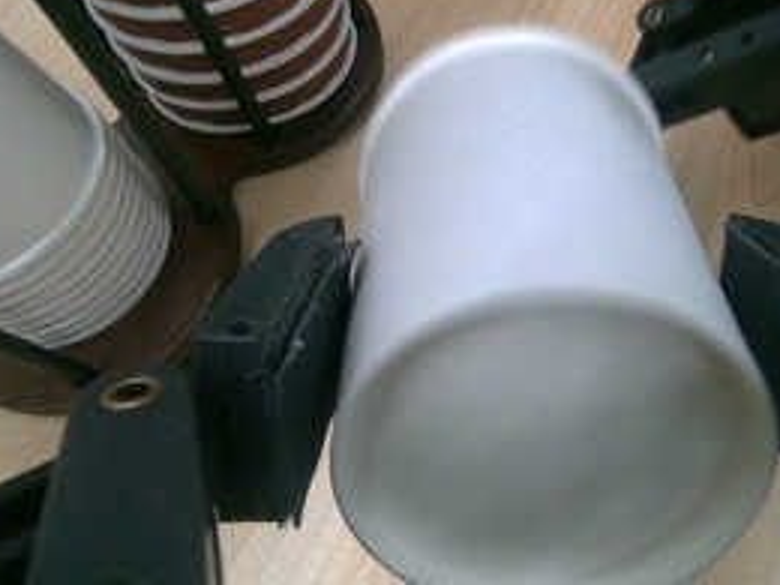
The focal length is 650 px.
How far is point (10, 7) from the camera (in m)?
0.297
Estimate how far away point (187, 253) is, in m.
0.224
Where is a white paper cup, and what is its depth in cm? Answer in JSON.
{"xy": [556, 442], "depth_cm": 7.3}
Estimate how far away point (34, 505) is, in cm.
6.2
